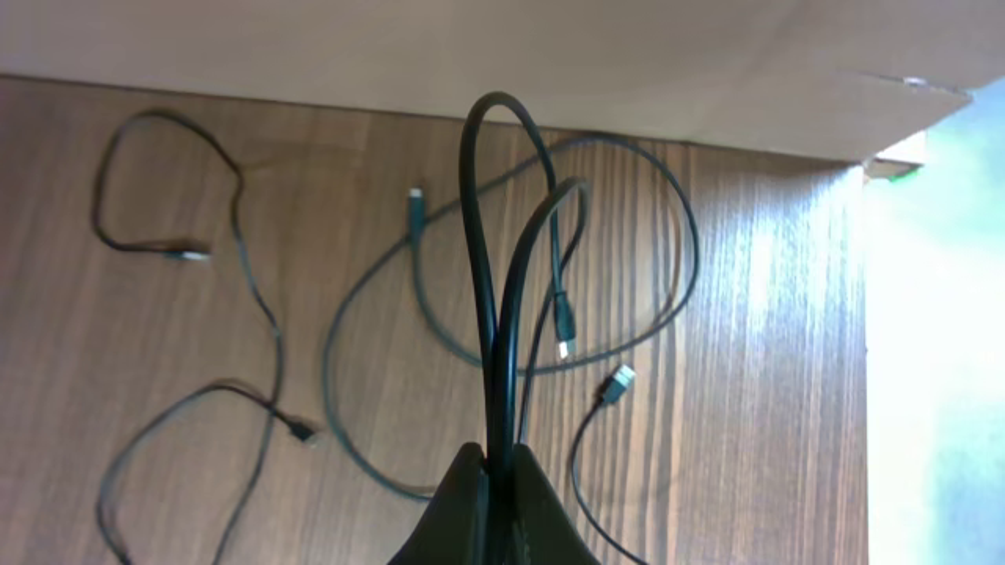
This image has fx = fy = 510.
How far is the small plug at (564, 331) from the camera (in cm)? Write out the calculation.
Actual size ≈ 4.7 cm
Endpoints: (561, 292), (567, 355)
Size in pixels = √((567 - 561)² + (355 - 292)²) = 63 px
Distance = focal length × actual size / size in pixels = 510 × 4.7 / 63 = 38.0 cm
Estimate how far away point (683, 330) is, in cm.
38.8
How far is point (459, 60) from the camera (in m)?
0.341
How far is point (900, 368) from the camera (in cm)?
122.0
